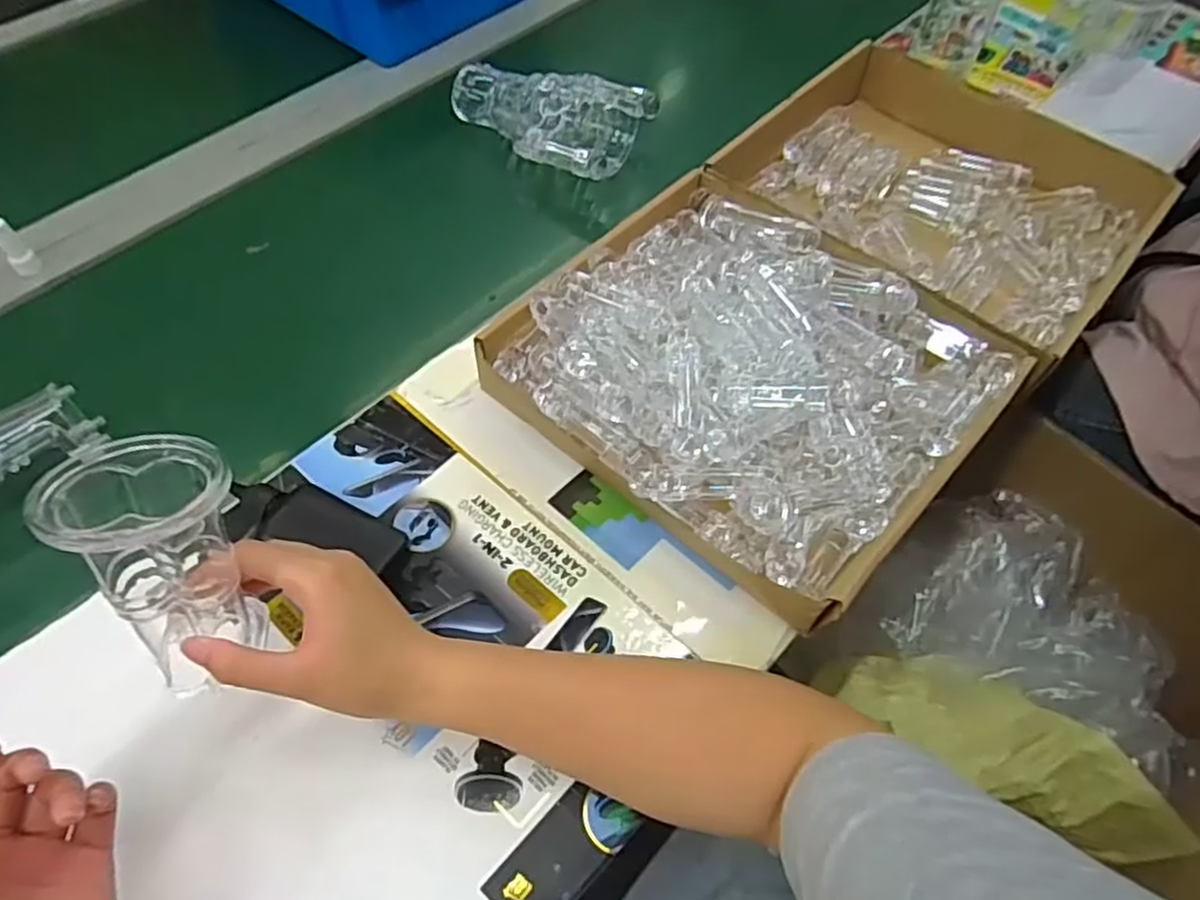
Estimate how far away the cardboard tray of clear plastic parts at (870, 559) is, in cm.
52.9
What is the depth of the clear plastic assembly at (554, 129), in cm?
70.6
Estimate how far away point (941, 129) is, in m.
0.620
